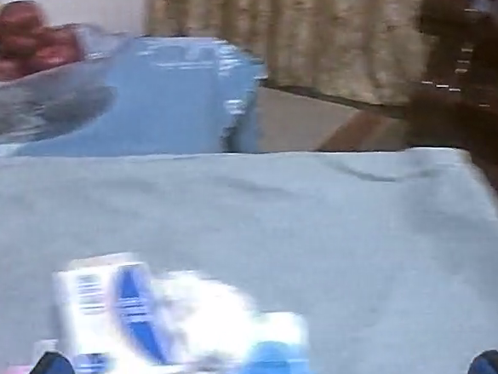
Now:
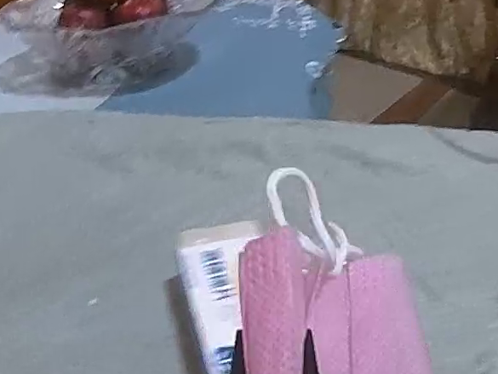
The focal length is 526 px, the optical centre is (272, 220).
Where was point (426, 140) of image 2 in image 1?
[312, 164]
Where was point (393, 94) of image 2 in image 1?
[330, 126]
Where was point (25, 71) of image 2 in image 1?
out of view
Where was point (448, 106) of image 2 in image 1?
[385, 134]
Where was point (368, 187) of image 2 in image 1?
[249, 212]
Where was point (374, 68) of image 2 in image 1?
[311, 102]
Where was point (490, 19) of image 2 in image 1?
[426, 46]
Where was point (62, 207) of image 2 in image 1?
out of view
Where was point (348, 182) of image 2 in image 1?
[231, 209]
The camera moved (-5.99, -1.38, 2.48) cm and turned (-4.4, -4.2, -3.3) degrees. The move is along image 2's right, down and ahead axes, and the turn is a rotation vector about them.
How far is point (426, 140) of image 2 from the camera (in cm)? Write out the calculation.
In image 1: (312, 164)
Lens distortion: too large to triangulate
Estimated depth ≈ 44.6 cm
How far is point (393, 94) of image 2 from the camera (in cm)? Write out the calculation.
In image 1: (330, 126)
Lens distortion: too large to triangulate
Estimated depth ≈ 186.4 cm
